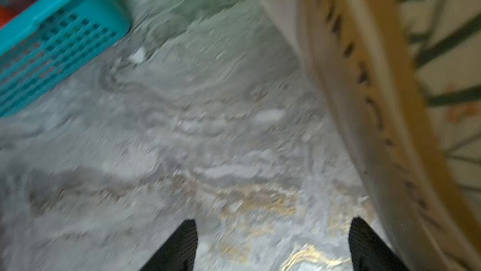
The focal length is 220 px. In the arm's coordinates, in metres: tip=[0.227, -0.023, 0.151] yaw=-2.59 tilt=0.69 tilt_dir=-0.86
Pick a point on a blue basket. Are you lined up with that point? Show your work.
Blue basket: at (75, 22)
Going straight down, the gripper lands at: (289, 186)
Gap right in the picture ≈ -0.195 m
Gap up in the picture ≈ 0.147 m
Picture right, in the arm's axes = (cos(yaw), sin(yaw)) = (cos(-2.59), sin(-2.59)) = (-0.852, -0.524)
Picture up, in the arm's axes = (-sin(yaw), cos(yaw)) = (0.524, -0.852)
Move = gap right * picture right + gap up * picture up = -0.195 * (-0.852, -0.524) + 0.147 * (0.524, -0.852) = (0.243, -0.023) m
Target = tip + move = (0.227, -0.023) + (0.243, -0.023) = (0.470, -0.046) m
Distance to move = sqrt(0.243^2 + (-0.023)^2) = 0.244 m
Lined up (within 0.02 m)? 0.244 >= 0.02, so no
